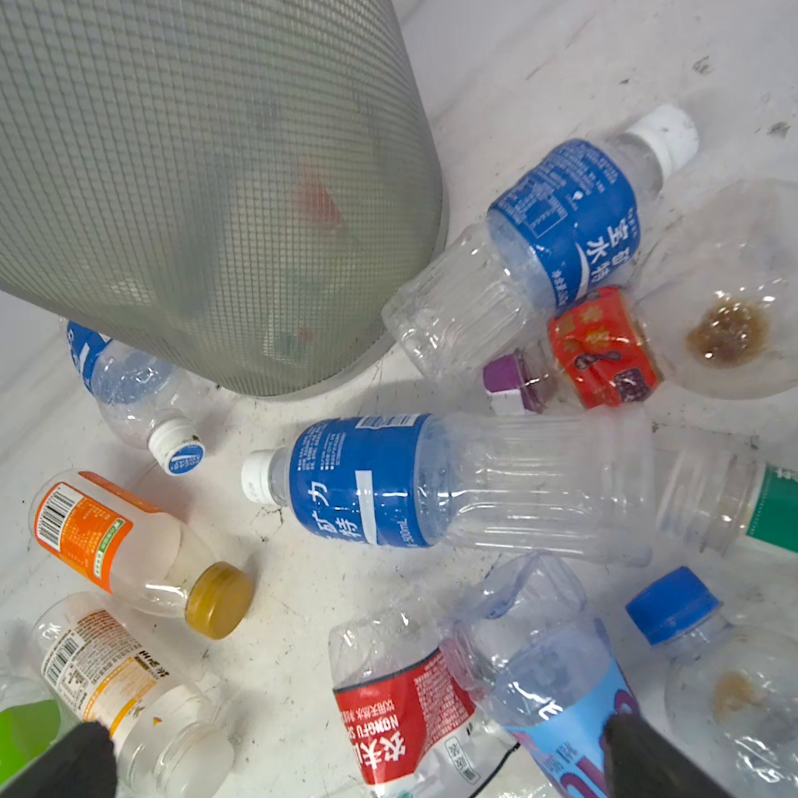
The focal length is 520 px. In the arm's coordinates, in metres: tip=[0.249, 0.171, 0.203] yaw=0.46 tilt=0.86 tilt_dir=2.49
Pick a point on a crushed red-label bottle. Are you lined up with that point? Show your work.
Crushed red-label bottle: pixel (599, 344)
Where the gripper would land if it went straight down: (480, 676)
Error right in the picture ≈ 0.052 m
Error up in the picture ≈ 0.124 m
Picture right, in the arm's axes = (cos(yaw), sin(yaw)) = (cos(0.46), sin(0.46)) = (0.896, 0.444)
Picture up, in the arm's axes = (-sin(yaw), cos(yaw)) = (-0.444, 0.896)
Move = error right × picture right + error up × picture up = 0.052 × (0.896, 0.444) + 0.124 × (-0.444, 0.896) = (-0.008, 0.134) m
Goal = tip + move = (0.249, 0.171) + (-0.008, 0.134) = (0.241, 0.305) m
Distance to move = √((-0.008)² + 0.134²) = 0.134 m
Lined up (within 0.02 m)? 0.134 ≥ 0.02, so no
